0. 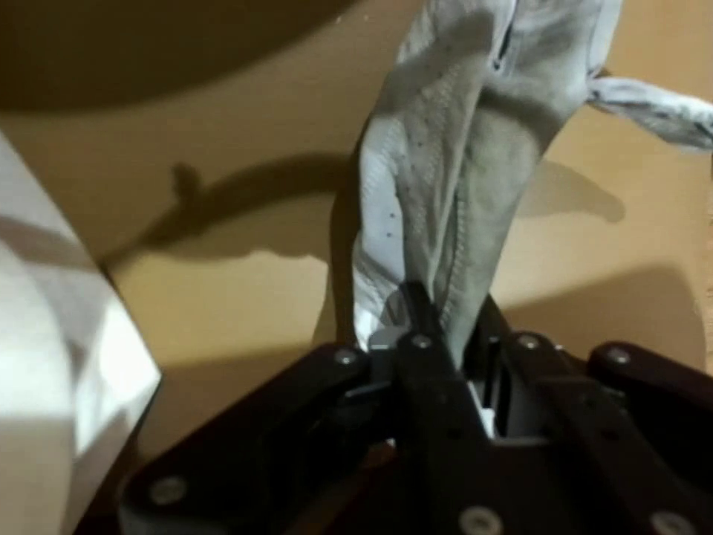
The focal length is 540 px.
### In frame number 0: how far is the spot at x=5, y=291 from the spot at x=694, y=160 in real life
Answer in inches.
10

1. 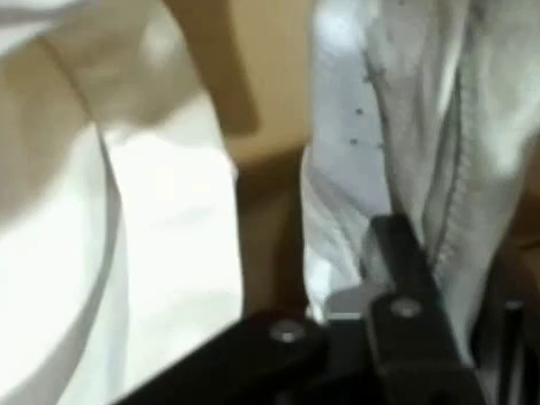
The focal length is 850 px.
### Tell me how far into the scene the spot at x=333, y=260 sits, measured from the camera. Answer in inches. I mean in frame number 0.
9

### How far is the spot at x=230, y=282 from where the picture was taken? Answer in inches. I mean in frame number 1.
8

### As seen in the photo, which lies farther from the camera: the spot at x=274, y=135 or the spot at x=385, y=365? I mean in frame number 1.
spot at x=274, y=135

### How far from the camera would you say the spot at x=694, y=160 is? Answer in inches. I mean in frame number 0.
10

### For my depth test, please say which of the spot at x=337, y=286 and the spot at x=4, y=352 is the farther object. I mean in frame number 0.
spot at x=337, y=286

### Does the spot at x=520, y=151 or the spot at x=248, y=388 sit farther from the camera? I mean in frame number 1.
spot at x=520, y=151

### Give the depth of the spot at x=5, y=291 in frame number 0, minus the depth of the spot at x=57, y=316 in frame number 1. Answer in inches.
-4

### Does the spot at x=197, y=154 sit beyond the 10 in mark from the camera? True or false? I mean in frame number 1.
False.

